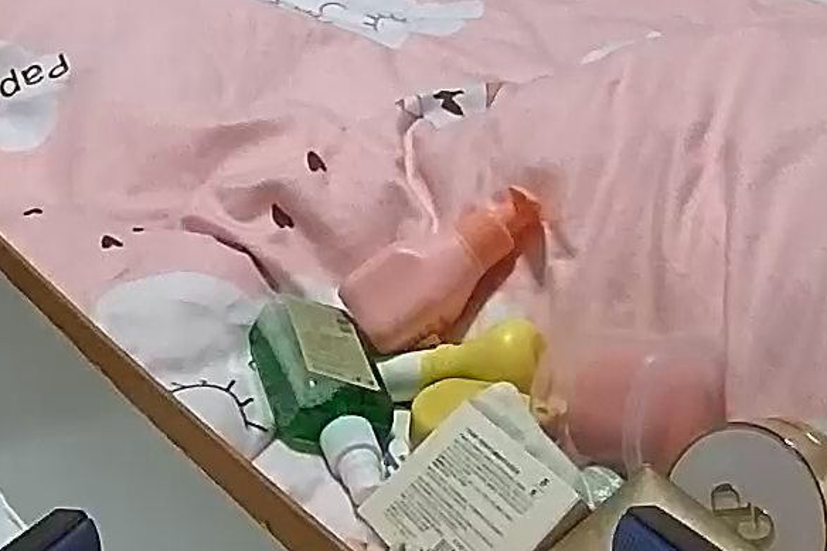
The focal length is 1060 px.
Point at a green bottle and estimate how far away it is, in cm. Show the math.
Position in the image: (315, 367)
Opposite edges: (265, 392), (370, 358)
Size in the image = sqrt((370 - 265)^2 + (392 - 358)^2) = 110 px
Real size: about 4.8 cm
Depth = focal length * real size / size in the image = 1060 * 4.8 / 110 = 46.3 cm
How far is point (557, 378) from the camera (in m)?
0.432
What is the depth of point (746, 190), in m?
0.415
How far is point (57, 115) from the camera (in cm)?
66.3
